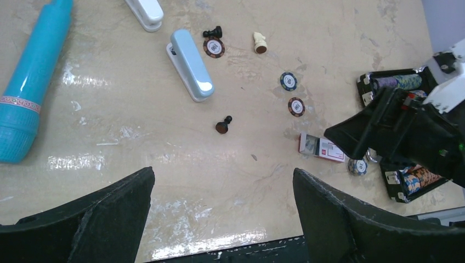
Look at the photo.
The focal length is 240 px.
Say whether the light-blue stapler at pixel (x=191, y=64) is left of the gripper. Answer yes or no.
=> yes
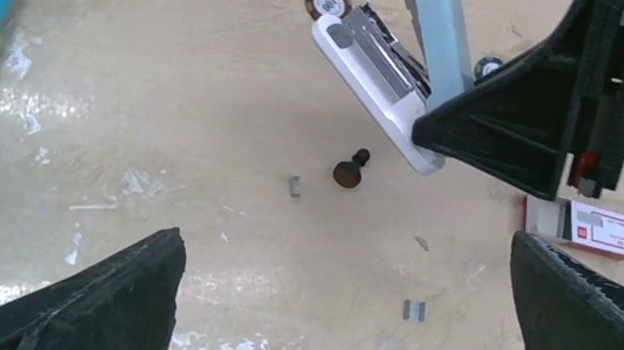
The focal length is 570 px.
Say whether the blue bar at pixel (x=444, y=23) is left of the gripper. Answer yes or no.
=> no
